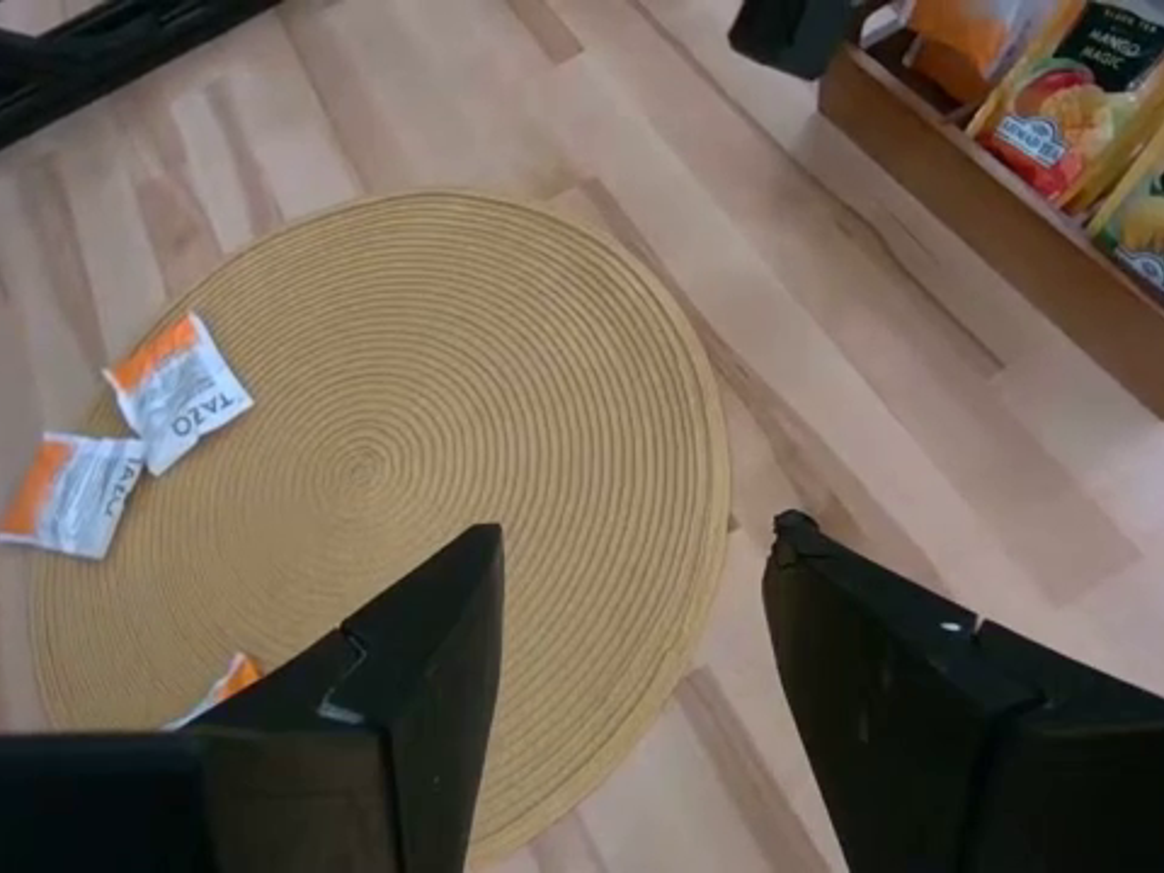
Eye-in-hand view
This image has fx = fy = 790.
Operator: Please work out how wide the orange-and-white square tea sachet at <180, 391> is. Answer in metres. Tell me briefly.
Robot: About 0.063m across.
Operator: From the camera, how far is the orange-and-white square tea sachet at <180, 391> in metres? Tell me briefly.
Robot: Depth: 0.437m.
